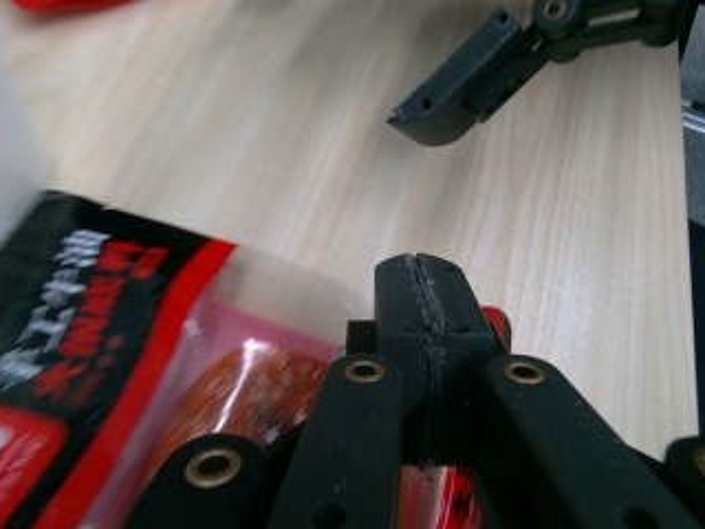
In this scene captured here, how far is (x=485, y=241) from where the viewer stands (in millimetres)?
163

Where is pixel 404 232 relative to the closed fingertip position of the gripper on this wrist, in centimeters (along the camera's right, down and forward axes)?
(0.3, -1.8, 4.8)

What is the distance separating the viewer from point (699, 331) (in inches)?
7.98

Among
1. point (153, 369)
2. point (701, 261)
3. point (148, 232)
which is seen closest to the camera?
point (153, 369)

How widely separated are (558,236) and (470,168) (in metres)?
0.040

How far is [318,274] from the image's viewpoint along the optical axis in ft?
0.495

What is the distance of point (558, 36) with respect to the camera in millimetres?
115

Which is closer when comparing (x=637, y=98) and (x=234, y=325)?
(x=234, y=325)

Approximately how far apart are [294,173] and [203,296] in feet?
0.188

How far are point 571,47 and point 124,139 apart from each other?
14.2 cm

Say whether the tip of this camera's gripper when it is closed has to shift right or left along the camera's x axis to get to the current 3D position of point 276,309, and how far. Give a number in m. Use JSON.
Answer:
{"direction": "left", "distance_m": 0.037}

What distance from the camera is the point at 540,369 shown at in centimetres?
7.0

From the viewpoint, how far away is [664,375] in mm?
147

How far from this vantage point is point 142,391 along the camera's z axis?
0.383 feet

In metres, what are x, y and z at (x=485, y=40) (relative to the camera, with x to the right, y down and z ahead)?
(0.034, -0.057, 0.119)

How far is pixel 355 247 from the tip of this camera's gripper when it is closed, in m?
0.047

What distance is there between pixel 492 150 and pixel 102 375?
14.8 centimetres

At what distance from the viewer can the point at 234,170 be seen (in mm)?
165

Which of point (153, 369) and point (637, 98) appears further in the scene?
point (637, 98)

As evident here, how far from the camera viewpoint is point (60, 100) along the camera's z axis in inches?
6.74

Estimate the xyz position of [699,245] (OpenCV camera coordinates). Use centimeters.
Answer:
(17.1, -0.9, 22.7)

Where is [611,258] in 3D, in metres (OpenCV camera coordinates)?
(0.091, -0.002, 0.164)

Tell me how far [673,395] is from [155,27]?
0.228 metres

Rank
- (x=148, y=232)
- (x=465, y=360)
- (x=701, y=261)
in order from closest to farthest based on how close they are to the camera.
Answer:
1. (x=465, y=360)
2. (x=148, y=232)
3. (x=701, y=261)

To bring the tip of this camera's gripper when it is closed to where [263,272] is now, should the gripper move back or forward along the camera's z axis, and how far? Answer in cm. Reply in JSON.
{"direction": "forward", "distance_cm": 3.6}

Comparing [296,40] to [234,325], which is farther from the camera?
[296,40]

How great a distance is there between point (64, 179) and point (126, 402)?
8.3 cm
